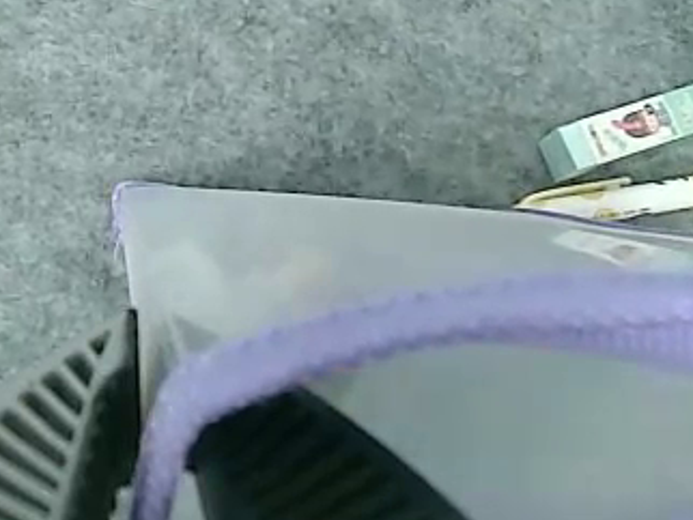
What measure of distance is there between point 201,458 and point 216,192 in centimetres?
18.3

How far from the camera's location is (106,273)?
0.938 feet

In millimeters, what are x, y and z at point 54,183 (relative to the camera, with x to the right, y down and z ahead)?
(-88, -23, 287)

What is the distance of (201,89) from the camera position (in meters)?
0.308

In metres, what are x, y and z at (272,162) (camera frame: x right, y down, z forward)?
(-0.023, -0.031, 0.309)

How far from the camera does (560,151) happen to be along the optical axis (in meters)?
0.334

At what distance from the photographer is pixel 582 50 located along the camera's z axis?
0.352 meters

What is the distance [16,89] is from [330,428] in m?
0.214

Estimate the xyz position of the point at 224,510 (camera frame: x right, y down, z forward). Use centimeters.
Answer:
(-1.3, 2.6, 10.4)

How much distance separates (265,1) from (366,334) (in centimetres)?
23.7

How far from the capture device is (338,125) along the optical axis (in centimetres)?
31.9

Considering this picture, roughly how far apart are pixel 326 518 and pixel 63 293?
200 millimetres

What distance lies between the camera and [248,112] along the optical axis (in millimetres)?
311

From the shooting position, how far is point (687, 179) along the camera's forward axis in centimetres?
34.2

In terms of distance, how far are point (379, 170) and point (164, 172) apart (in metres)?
0.071

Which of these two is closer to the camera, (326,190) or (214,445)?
(214,445)

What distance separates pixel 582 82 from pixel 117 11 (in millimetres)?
163

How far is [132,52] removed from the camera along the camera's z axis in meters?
0.304

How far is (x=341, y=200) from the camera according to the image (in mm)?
232

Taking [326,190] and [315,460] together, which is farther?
[326,190]
